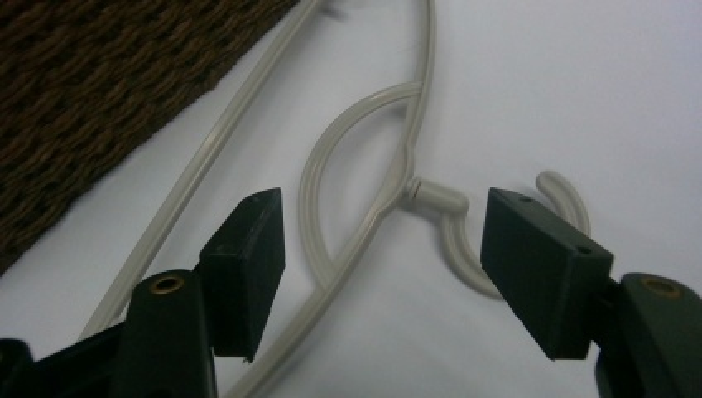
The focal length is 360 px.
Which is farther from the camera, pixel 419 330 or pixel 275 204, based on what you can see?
pixel 419 330

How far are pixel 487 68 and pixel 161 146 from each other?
20.6 centimetres

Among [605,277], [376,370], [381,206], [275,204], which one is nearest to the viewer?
[605,277]

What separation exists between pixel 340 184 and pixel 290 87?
7.8 centimetres

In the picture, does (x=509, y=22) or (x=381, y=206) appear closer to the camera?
(x=381, y=206)

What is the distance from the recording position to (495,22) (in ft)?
0.73

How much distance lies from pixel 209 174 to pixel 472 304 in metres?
0.16

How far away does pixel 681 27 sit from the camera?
20.3 centimetres

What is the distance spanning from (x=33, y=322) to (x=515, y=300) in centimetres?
24.2

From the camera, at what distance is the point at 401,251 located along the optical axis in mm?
180

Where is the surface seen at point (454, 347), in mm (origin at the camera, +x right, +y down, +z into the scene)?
(47, 66, 160)

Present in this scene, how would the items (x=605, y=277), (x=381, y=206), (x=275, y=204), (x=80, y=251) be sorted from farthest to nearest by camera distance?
1. (x=80, y=251)
2. (x=381, y=206)
3. (x=275, y=204)
4. (x=605, y=277)

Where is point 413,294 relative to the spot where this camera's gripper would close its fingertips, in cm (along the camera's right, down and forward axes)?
(2.1, 3.9, 5.9)

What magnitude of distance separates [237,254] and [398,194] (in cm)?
12.5

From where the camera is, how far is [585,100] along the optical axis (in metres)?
0.20

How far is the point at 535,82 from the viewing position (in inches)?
8.03

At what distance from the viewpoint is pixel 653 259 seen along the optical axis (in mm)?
161

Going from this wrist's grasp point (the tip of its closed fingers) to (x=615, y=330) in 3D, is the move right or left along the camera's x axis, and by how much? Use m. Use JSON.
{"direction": "right", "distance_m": 0.039}

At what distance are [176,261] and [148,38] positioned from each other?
4.79 inches

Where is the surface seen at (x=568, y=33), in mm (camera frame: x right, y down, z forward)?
(130, -98, 213)

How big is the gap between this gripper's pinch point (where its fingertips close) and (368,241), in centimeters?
7.2

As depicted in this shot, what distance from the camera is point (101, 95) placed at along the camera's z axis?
19.3 cm

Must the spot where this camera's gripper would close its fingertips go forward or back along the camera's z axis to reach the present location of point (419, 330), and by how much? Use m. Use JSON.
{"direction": "forward", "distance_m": 0.052}

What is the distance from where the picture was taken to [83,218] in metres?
0.22

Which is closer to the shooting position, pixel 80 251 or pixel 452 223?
pixel 452 223

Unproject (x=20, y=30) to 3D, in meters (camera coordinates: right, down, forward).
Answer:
(-0.142, -0.072, 0.155)

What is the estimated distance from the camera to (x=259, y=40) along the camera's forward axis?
0.817ft
